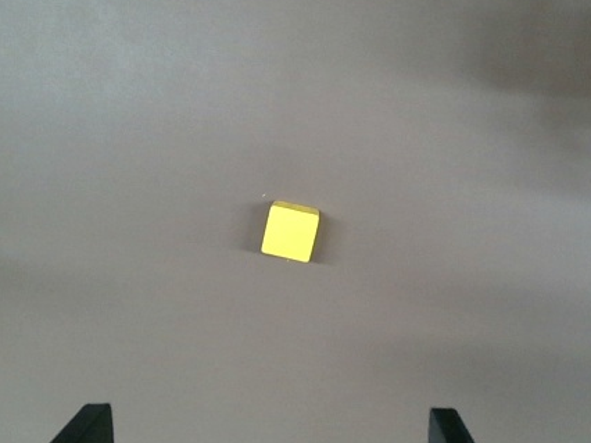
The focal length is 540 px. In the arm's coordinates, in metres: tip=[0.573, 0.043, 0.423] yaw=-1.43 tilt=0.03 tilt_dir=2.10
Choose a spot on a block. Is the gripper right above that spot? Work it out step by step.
Block: pixel (290, 233)
Spot straight below the gripper: (306, 238)
Offset right in the image ~ -0.016 m
Offset up in the image ~ 0.004 m
Image right, in the arm's axes = (cos(yaw), sin(yaw)) = (cos(-1.43), sin(-1.43)) = (0.140, -0.990)
Image up, in the arm's axes = (-sin(yaw), cos(yaw)) = (0.990, 0.140)
Move = offset right * image right + offset up * image up = -0.016 * (0.140, -0.990) + 0.004 * (0.990, 0.140) = (0.002, 0.016) m
Goal = tip + move = (0.573, 0.043) + (0.002, 0.016) = (0.575, 0.059) m
Length of the move = sqrt(0.002**2 + 0.016**2) = 0.016 m
Lined up (within 0.02 m)? 0.016 < 0.02, so yes
